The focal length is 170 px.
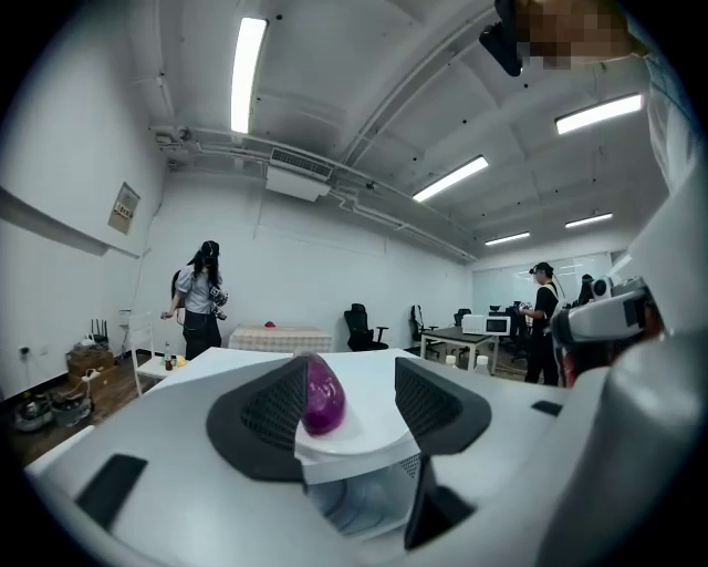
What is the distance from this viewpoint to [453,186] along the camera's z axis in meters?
3.151

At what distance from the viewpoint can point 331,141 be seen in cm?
212.3

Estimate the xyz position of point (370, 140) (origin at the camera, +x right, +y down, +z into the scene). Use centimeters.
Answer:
(24.3, -210.5, 207.7)

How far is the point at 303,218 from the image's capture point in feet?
9.494

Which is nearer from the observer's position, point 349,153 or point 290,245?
point 349,153

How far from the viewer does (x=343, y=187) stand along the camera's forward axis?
2.656 meters

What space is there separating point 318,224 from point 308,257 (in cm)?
68.2

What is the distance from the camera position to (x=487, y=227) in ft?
14.808

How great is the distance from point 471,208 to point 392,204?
2.383 m

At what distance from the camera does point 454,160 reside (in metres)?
2.387

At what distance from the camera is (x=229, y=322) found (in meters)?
2.132

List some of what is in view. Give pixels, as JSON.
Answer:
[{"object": "eggplant", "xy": [322, 395]}]

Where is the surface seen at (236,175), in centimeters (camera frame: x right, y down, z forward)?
(-197.1, -175.6, 219.3)

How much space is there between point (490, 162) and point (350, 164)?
2.670 m

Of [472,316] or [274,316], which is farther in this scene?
[274,316]

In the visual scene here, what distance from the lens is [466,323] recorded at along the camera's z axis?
6.705 feet

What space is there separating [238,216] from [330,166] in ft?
5.405

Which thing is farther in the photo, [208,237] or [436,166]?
[436,166]
